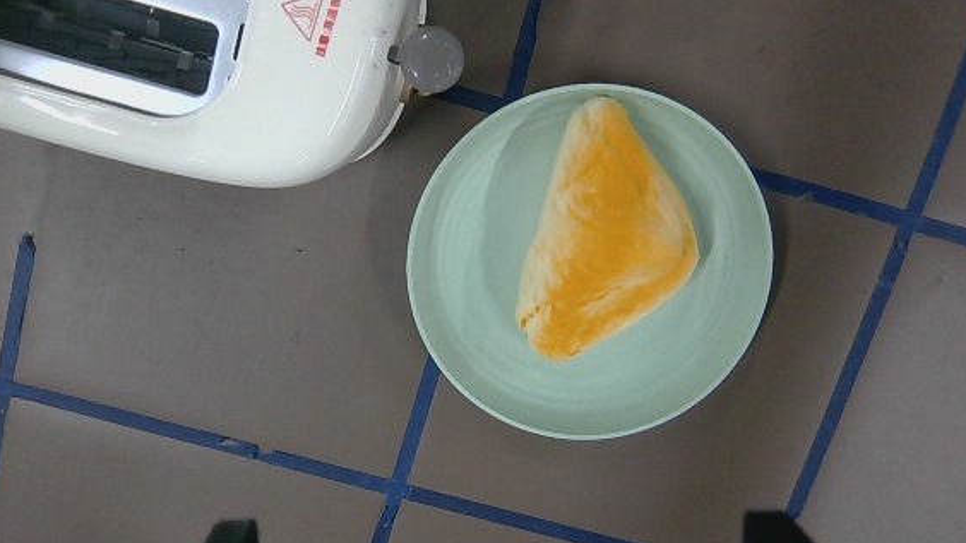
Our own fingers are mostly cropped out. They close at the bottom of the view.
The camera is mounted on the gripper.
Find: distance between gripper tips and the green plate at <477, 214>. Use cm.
29.4
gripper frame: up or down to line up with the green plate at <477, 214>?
up
